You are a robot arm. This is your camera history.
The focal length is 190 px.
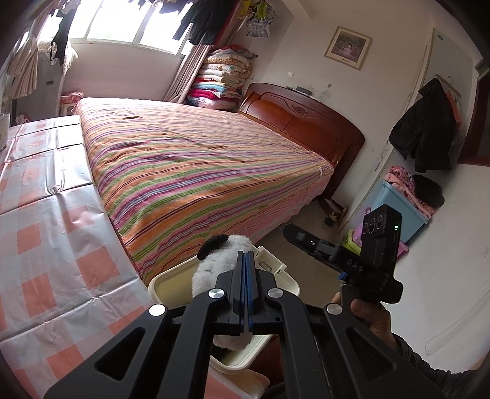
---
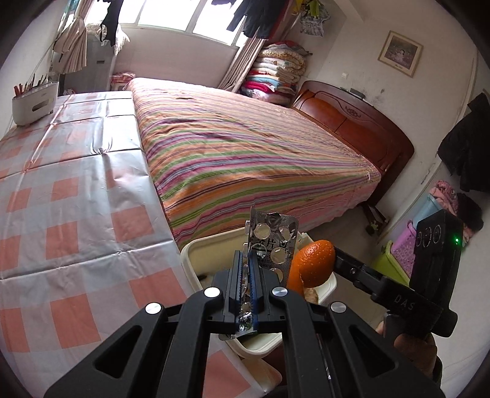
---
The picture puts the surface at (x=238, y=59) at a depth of 218.2 cm.
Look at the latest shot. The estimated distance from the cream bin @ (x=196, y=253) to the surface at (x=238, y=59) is 301.1 cm.
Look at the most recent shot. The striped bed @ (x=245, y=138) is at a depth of 59.5 cm.
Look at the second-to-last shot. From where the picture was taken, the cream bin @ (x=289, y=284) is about 32.5 cm away.
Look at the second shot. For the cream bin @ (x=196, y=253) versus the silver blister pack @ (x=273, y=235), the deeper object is the cream bin.
